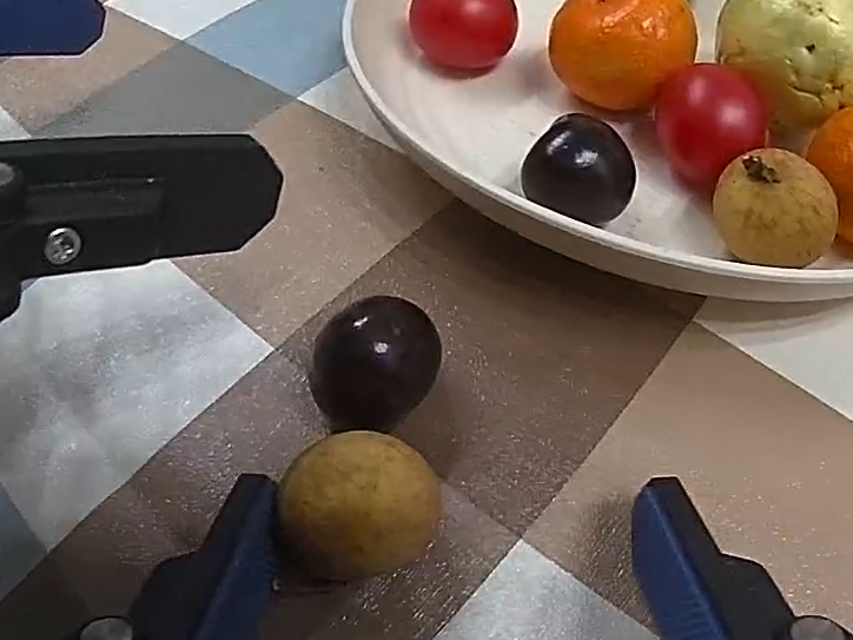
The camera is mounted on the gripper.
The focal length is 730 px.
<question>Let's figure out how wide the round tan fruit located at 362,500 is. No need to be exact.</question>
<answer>26 mm or so.</answer>
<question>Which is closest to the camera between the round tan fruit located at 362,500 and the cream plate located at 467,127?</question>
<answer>The round tan fruit sits closer.</answer>
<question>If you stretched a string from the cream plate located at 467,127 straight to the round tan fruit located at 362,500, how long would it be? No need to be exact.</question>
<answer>Around 117 mm, point to point.</answer>
